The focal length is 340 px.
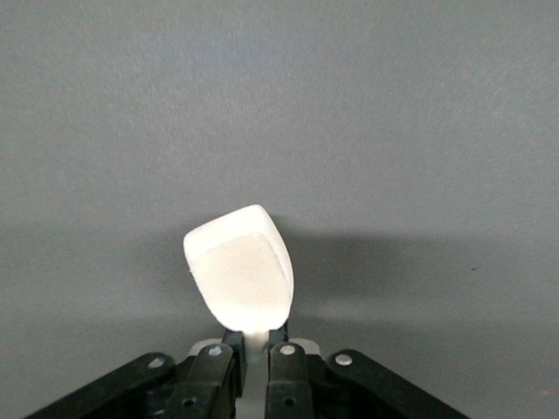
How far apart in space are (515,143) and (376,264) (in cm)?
9.3

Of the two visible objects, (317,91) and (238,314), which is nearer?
(238,314)

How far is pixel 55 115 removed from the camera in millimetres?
161

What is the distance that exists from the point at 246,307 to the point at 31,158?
0.421 feet

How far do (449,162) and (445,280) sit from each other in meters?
0.06

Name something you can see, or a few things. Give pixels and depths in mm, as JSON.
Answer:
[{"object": "bun", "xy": [240, 267], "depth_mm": 136}]

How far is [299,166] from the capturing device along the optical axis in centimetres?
16.7

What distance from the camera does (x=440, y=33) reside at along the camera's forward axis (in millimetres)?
162

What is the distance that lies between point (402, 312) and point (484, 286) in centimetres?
4.6

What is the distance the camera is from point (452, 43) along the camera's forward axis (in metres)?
0.16

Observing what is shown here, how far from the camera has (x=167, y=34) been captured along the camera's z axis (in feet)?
0.52

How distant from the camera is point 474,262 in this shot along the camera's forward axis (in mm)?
176

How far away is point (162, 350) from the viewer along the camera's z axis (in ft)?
0.58

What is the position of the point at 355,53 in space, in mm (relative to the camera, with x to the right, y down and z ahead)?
(35, -77, 162)

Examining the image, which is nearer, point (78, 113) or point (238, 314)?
point (238, 314)

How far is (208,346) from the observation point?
125 millimetres

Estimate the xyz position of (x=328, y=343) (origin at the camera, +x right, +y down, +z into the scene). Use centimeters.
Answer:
(2.5, 6.9, 17.8)
